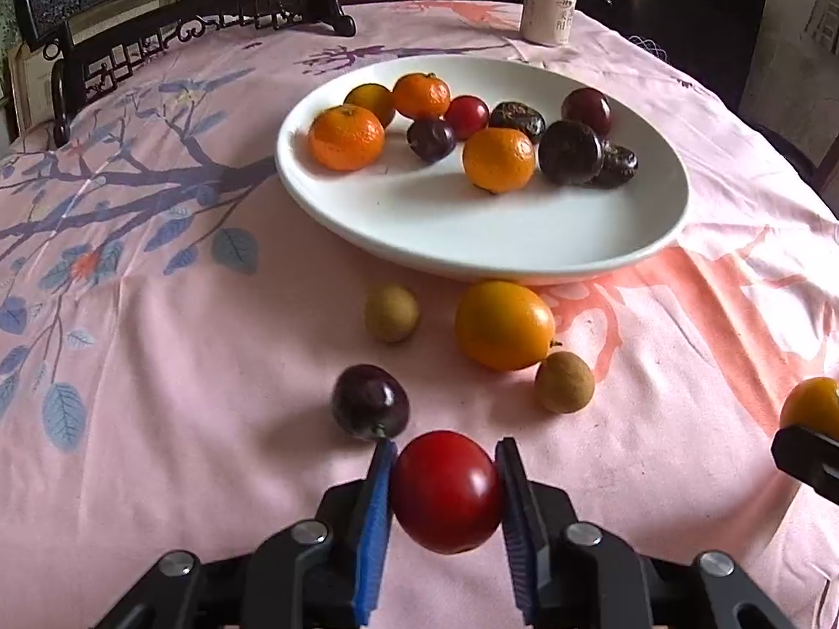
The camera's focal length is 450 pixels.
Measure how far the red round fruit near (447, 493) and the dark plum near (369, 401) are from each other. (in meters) around 0.061 m
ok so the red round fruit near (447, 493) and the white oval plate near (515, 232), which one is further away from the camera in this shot the white oval plate
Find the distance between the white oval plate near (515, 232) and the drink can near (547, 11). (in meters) around 0.404 m
